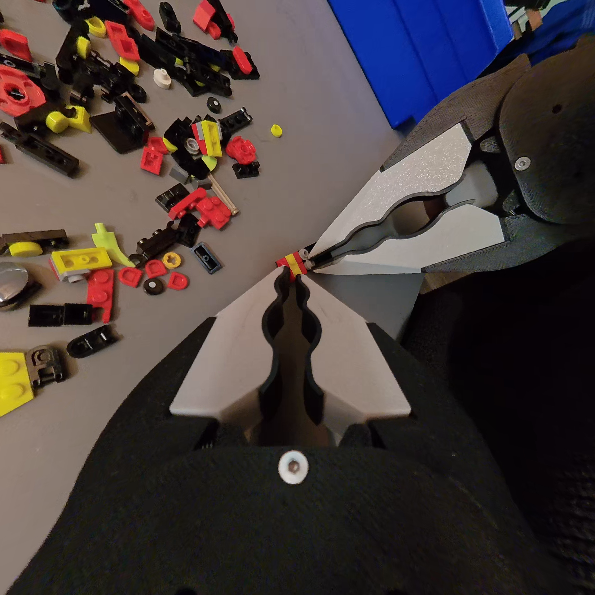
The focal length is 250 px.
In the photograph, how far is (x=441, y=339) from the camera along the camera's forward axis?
21.5cm

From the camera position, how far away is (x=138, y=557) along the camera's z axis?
0.130 feet

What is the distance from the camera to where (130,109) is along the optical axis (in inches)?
4.41

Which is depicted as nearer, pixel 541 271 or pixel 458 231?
pixel 458 231

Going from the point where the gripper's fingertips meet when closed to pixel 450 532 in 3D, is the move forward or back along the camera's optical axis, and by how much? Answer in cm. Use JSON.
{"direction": "back", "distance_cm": 11.1}

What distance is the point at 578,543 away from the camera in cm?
10.3

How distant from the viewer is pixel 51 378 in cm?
8.7

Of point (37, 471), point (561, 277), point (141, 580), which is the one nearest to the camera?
point (141, 580)

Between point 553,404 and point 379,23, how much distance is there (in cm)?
34.8

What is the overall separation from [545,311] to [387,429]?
199 mm

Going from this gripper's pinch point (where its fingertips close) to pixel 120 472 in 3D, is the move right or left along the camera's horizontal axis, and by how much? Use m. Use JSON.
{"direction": "left", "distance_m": 0.037}

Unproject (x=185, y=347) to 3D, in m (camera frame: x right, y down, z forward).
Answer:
(-0.037, 0.017, 0.083)

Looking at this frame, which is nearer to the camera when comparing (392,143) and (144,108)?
(144,108)

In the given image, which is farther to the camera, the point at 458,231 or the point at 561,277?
the point at 561,277

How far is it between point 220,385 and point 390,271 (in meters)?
0.116

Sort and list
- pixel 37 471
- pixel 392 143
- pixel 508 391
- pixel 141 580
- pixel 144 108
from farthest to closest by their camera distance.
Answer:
pixel 392 143, pixel 508 391, pixel 144 108, pixel 37 471, pixel 141 580

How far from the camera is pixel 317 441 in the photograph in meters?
0.155

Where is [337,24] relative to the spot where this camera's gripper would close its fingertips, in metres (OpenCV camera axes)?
(0.041, -0.270, 0.107)

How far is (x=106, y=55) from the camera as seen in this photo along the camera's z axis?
120mm

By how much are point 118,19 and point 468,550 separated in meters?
0.225

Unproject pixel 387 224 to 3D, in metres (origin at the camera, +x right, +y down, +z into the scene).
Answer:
(0.089, -0.073, 0.249)

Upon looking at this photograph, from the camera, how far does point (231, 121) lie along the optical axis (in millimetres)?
152

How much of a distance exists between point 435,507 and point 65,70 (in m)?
0.188

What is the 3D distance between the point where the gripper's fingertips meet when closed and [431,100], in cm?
25.6

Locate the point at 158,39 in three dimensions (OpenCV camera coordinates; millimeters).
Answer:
(-73, -136, 131)

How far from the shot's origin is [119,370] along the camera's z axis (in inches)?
4.04

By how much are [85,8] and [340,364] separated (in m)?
0.191
